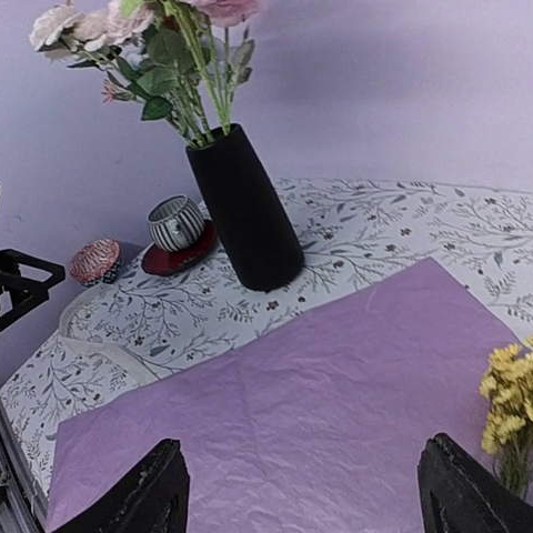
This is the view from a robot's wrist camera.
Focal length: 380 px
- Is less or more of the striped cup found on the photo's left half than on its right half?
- More
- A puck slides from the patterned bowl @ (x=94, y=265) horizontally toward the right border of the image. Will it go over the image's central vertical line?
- Yes
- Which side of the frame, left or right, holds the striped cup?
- Left
